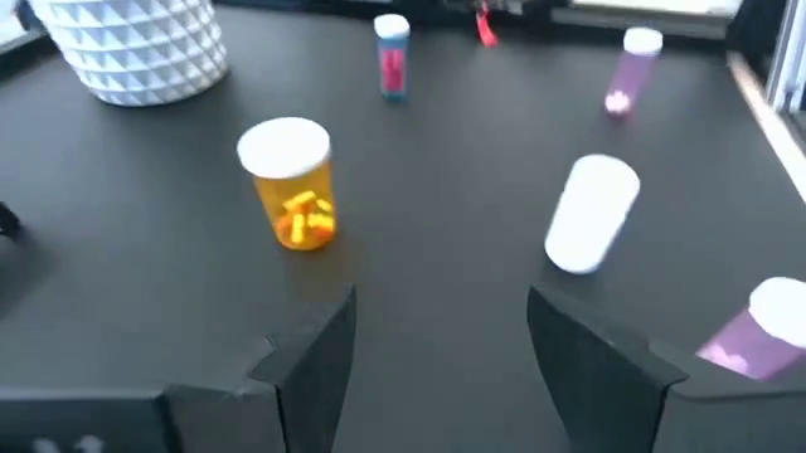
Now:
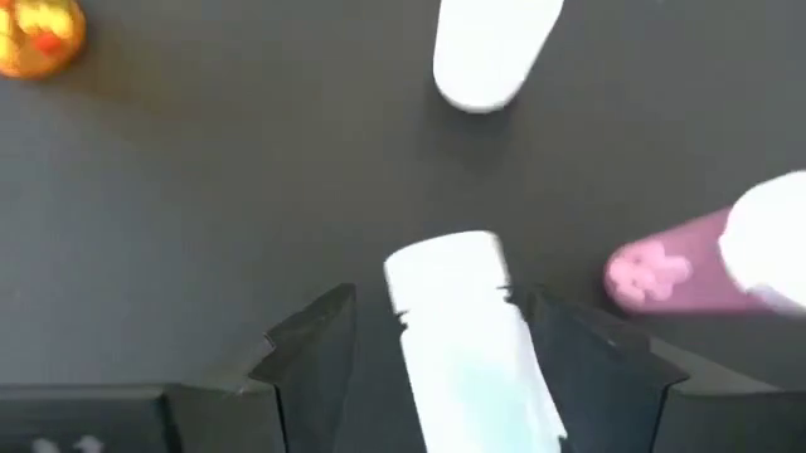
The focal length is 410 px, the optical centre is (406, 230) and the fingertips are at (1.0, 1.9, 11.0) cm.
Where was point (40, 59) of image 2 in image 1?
[314, 241]
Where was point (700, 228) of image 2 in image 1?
[738, 327]
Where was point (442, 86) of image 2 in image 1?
[555, 257]
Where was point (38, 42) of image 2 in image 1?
[316, 231]
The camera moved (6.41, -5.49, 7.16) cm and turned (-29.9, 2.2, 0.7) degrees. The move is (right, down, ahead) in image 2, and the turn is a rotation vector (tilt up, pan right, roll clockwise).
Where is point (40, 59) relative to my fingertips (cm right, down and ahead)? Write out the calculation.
Match in image 1: (314, 241)
Lens distortion: small
Corrected for the turn = (314, 241) rotated by (29.9, -2.2, -0.7) degrees = (282, 9)
Parallax in x = 282 - 40 = 242 px
Pixels from centre = 282 - 406 = -124 px
Depth = (focal length * move right - pixels from centre * move ahead) / parallax = (410 * 6.41 - (-124) * 7.16) / 242 = (2628.1 - (-887.84)) / 242 = 3515.94 / 242 = 14.5 cm
Right of the camera ≈ -13.1 cm
Down from the camera ≈ -6.1 cm
Offset = (right, down, depth) - fingertips = (-13.1, -6.1, 14.5) - (1.0, 1.9, 11.0) = (-14.1, -8.0, 3.5) cm
If I closed now, would that point be between the fingertips? no
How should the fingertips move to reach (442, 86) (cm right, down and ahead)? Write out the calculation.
Match in image 1: (555, 257)
Lens distortion: small
Corrected for the turn = (555, 257) rotated by (29.9, -2.2, -0.7) degrees = (552, 28)
Parallax in x = 552 - 442 = 110 px
Pixels from centre = 552 - 406 = 146 px
Depth = (focal length * move right - pixels from centre * move ahead) / parallax = (410 * 6.41 - 146 * 7.16) / 110 = (2628.1 - 1045.36) / 110 = 1582.74 / 110 = 14.4 cm
Right of the camera = (x - centre x) * depth / focal length = (442 - 406) * 14.4 / 410 = 1.3 cm
Down from the camera = (y - centre y) * depth / focal length = (86 - 230) * 14.4 / 410 = -5.1 cm
Offset = (right, down, depth) - fingertips = (1.3, -5.1, 14.4) - (1.0, 1.9, 11.0) = (0.3, -7.0, 3.4) cm
If I closed now, would that point be between the fingertips? no
